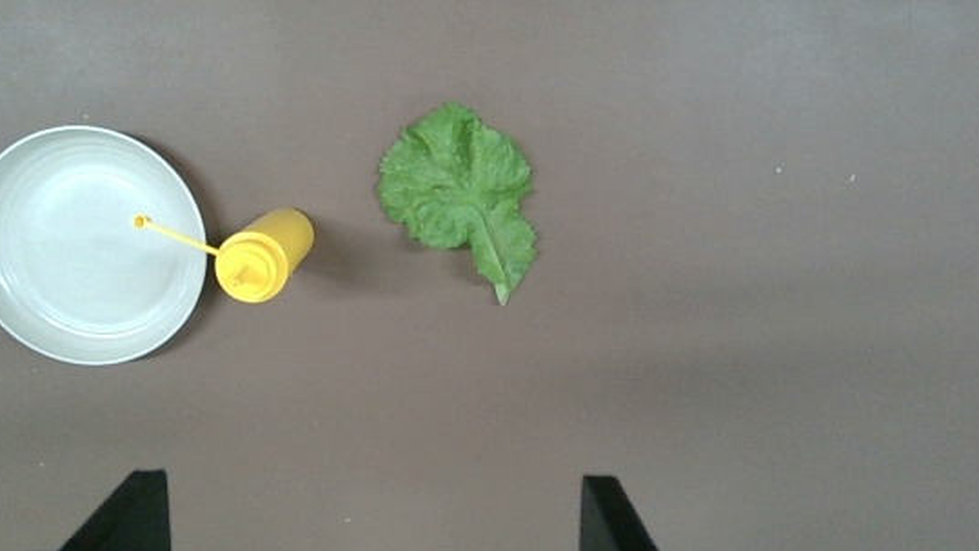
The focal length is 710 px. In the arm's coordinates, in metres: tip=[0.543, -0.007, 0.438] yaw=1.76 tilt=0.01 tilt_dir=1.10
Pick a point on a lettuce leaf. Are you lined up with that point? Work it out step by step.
Lettuce leaf: at (453, 177)
Going straight down, the gripper lands at: (407, 244)
Offset right in the picture: about 0.038 m
Offset up in the picture: about 0.057 m
Picture right, in the arm's axes = (cos(yaw), sin(yaw)) = (cos(1.76), sin(1.76)) = (-0.188, 0.982)
Picture up, in the arm's axes = (-sin(yaw), cos(yaw)) = (-0.982, -0.188)
Move = offset right * picture right + offset up * picture up = 0.038 * (-0.188, 0.982) + 0.057 * (-0.982, -0.188) = (-0.063, 0.027) m
Target = tip + move = (0.543, -0.007) + (-0.063, 0.027) = (0.480, 0.020) m
Distance to move = sqrt((-0.063)^2 + 0.027^2) = 0.069 m
Lined up (within 0.02 m)? 0.069 >= 0.02, so no
